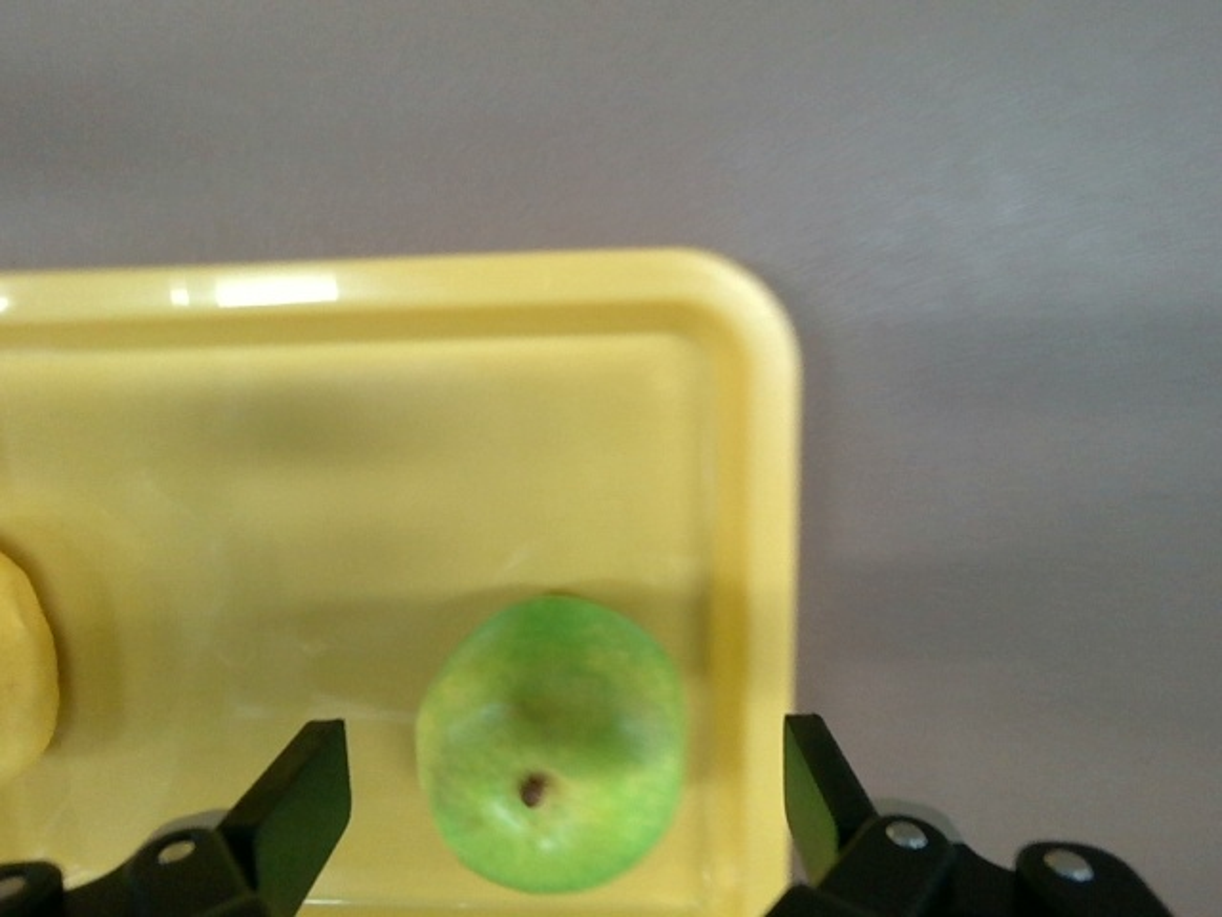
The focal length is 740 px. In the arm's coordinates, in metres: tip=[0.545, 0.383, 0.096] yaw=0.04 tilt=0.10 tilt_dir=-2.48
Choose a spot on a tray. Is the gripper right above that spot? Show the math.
Tray: pixel (281, 476)
Going straight down, the gripper lands at: (591, 634)
Error right in the picture ≈ -0.112 m
Error up in the picture ≈ 0.038 m
Picture right, in the arm's axes = (cos(yaw), sin(yaw)) = (cos(0.04), sin(0.04)) = (0.999, 0.040)
Picture up, in the arm's axes = (-sin(yaw), cos(yaw)) = (-0.040, 0.999)
Move = error right · picture right + error up · picture up = -0.112 · (0.999, 0.040) + 0.038 · (-0.040, 0.999) = (-0.113, 0.033) m
Goal = tip + move = (0.545, 0.383) + (-0.113, 0.033) = (0.432, 0.416) m
Distance to move = √((-0.113)² + 0.033²) = 0.118 m
Lined up (within 0.02 m)? 0.118 ≥ 0.02, so no
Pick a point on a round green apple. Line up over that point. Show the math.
Round green apple: pixel (548, 725)
Going straight down, the gripper lands at: (591, 634)
Error right in the picture ≈ -0.010 m
Error up in the picture ≈ -0.017 m
Picture right, in the arm's axes = (cos(yaw), sin(yaw)) = (cos(0.04), sin(0.04)) = (0.999, 0.040)
Picture up, in the arm's axes = (-sin(yaw), cos(yaw)) = (-0.040, 0.999)
Move = error right · picture right + error up · picture up = -0.010 · (0.999, 0.040) + (-0.017) · (-0.040, 0.999) = (-0.009, -0.017) m
Goal = tip + move = (0.545, 0.383) + (-0.009, -0.017) = (0.536, 0.366) m
Distance to move = √((-0.009)² + (-0.017)²) = 0.019 m
Lined up before moving (within 0.02 m)? 0.019 < 0.02, so yes
